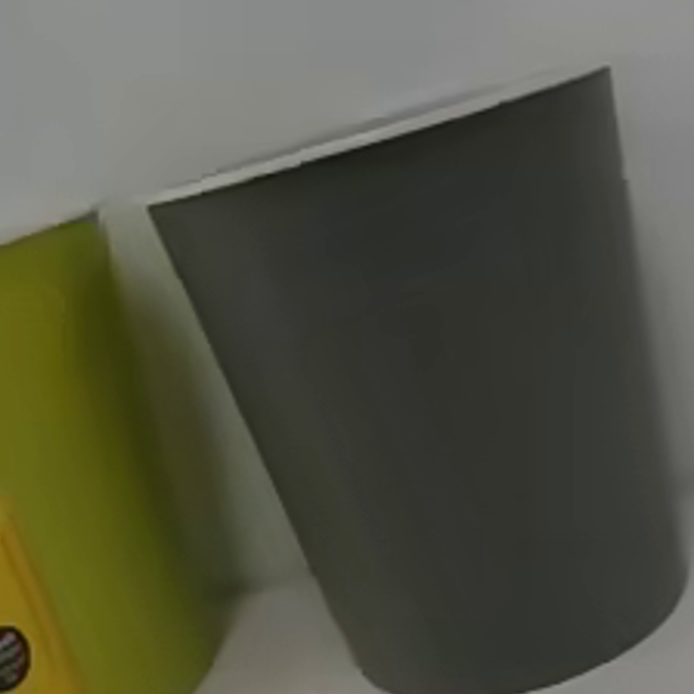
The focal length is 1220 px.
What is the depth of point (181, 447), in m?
0.658
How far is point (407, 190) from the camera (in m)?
0.418
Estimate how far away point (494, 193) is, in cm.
42.7
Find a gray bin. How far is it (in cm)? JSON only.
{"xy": [456, 388], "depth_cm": 44.8}
